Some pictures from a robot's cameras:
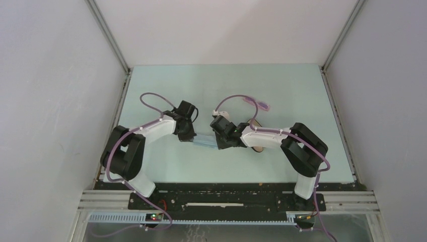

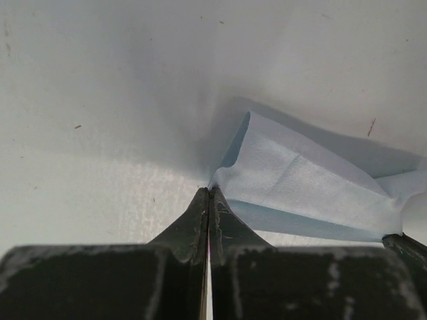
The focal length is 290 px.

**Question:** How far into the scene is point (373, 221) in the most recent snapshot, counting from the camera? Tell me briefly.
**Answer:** 191 mm.

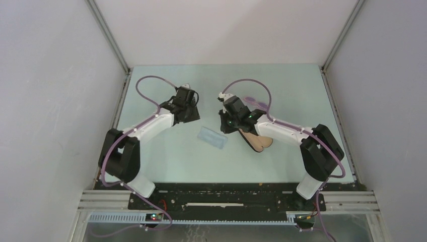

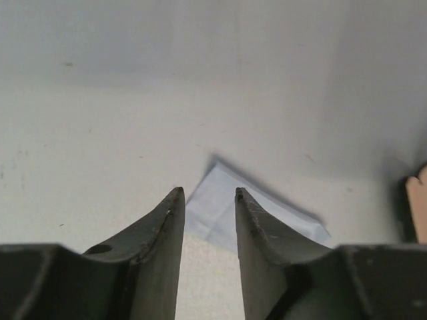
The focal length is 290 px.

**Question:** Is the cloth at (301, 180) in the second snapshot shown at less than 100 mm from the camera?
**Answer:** no

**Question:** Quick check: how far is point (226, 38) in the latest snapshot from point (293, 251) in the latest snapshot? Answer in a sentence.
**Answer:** That's roughly 185 mm.

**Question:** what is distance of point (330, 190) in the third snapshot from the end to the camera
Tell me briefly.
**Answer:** Approximately 174 mm.

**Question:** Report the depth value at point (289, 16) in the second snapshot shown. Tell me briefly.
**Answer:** Maybe 122 mm.

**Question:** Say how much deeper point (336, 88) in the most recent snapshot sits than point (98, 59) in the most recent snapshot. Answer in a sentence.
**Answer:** Depth difference is 53 mm.

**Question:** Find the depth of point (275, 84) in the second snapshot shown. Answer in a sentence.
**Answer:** I'd estimate 137 mm.

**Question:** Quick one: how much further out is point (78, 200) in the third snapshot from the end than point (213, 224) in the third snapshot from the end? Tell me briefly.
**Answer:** Roughly 58 mm.

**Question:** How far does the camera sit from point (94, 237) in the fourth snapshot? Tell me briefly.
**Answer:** Roughly 225 mm from the viewpoint.

